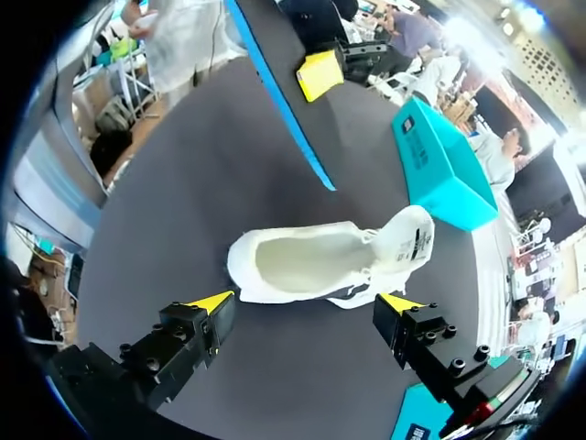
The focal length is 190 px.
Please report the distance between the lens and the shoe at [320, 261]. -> Approximately 22.7 centimeters.
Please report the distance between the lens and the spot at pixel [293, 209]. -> Approximately 32.2 centimeters.
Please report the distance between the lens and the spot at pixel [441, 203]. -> Approximately 37.1 centimeters.
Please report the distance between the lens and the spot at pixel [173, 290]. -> Approximately 21.7 centimeters.
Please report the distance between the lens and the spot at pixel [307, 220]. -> Approximately 32.1 centimeters.
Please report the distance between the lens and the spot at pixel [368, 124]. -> Approximately 51.2 centimeters.
